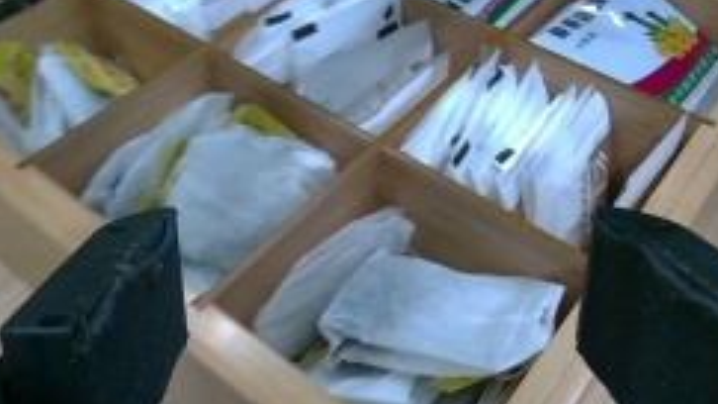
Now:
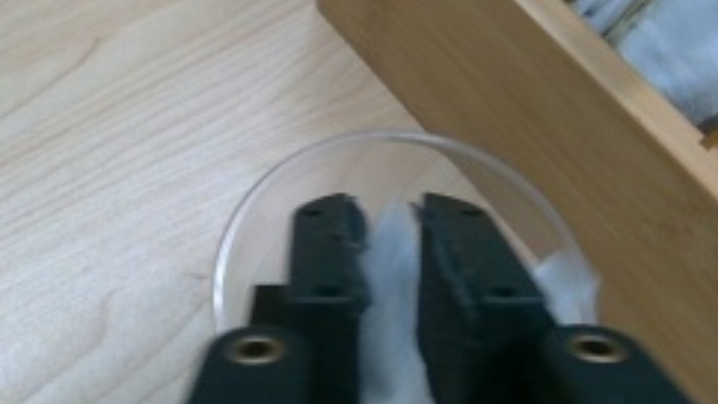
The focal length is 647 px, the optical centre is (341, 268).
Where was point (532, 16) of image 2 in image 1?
[22, 211]
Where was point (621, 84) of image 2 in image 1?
hidden
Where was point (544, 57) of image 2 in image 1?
[52, 247]
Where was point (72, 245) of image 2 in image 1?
out of view
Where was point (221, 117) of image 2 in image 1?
out of view
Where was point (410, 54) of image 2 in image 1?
[13, 254]
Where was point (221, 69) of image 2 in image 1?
out of view
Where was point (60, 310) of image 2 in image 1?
out of view
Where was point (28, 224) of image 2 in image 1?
out of view
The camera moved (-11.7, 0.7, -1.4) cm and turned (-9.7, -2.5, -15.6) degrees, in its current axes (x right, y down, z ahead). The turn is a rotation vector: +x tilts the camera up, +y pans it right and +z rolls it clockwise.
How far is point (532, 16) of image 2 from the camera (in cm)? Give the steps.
Match in image 1: (22, 211)
Lens distortion: small
Without the rotation = (22, 211) rotated by (9.7, 2.5, 15.6) degrees = (86, 18)
Disparity in x = 86 - 532 = -446 px
Pixels from centre = 86 - 341 = -255 px
Depth = (focal length * move right - pixels from centre * move ahead) / disparity = (647 * (-11.7) - (-255) * (-1.4)) / (-446) = (-7569.9 - 357) / (-446) = -7926.9 / (-446) = 17.8 cm
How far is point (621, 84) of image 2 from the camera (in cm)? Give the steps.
Match in image 1: hidden, so can't triangulate
Depth by eye ~ 16.9 cm
